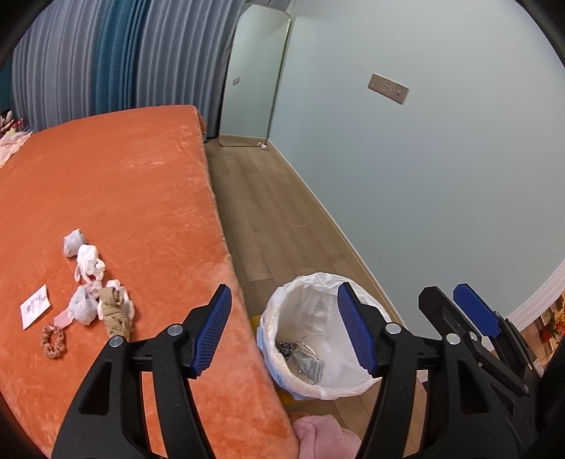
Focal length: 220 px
Of the beige cloth located at column 115, row 310 and the black-and-white patterned scrap located at column 284, row 348, which one is farther from the camera?
The black-and-white patterned scrap
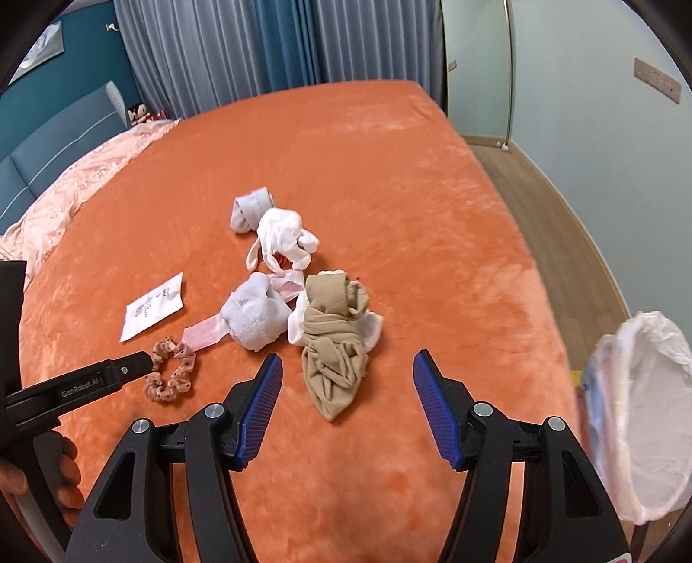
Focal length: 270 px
Of the wooden floor located at column 558, row 217 and the orange bed located at column 411, row 217, which one is farther from the camera?
The wooden floor
